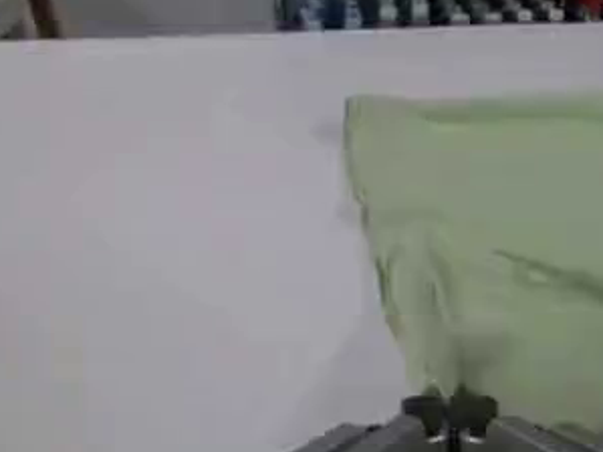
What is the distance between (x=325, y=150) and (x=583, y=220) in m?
0.17

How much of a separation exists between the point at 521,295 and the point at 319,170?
0.542ft

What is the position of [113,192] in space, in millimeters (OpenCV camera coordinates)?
(-103, -18, 396)

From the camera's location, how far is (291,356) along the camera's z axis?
0.28 meters

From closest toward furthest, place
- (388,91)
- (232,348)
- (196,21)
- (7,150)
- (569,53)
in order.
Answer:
(232,348) < (7,150) < (388,91) < (569,53) < (196,21)

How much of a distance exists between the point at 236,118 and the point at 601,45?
13.53 inches

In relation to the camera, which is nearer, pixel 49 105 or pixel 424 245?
pixel 424 245

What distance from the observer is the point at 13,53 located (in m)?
0.59

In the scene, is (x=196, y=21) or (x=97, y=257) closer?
(x=97, y=257)

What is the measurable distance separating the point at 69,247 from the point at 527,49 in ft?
1.36

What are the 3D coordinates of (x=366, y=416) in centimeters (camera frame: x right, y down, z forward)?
(2.5, 7.1, 24.7)

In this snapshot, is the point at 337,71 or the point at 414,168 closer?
the point at 414,168

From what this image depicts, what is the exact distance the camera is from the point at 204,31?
1.92m

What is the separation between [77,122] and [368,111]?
0.20 m

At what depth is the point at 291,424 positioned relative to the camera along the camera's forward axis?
0.25m

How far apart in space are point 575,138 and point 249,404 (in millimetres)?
274

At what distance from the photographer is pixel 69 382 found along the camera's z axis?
274 millimetres

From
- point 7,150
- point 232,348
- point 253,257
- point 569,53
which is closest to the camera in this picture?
point 232,348

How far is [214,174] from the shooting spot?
0.41 metres

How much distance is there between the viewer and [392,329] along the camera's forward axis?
28.2 cm

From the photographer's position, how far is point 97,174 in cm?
41.5

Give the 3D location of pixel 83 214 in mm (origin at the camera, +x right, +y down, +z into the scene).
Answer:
(-113, -6, 377)

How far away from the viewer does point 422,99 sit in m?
0.48
